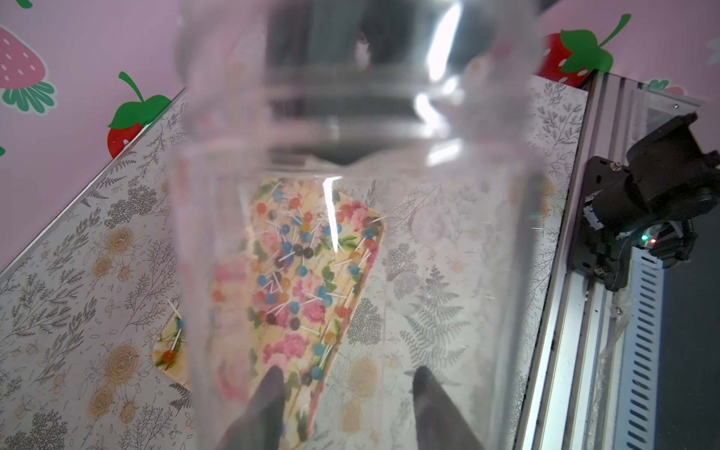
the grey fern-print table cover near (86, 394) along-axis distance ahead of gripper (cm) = 13
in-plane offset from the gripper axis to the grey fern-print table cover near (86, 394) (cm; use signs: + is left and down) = [33, 22]
